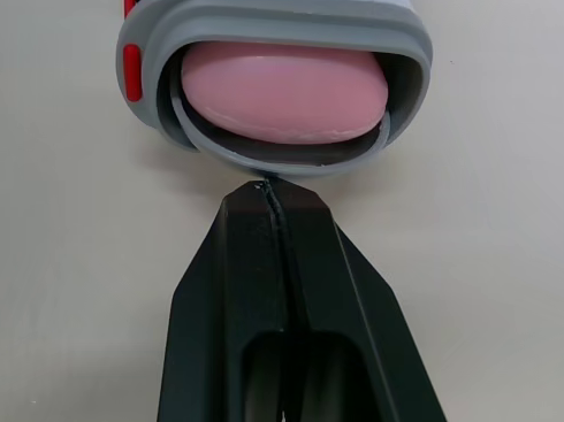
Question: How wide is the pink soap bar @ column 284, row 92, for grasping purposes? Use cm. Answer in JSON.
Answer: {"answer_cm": 2.2}

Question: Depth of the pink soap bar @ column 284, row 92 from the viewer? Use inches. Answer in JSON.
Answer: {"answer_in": 3.9}

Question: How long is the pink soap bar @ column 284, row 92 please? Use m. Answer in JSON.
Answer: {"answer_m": 0.048}

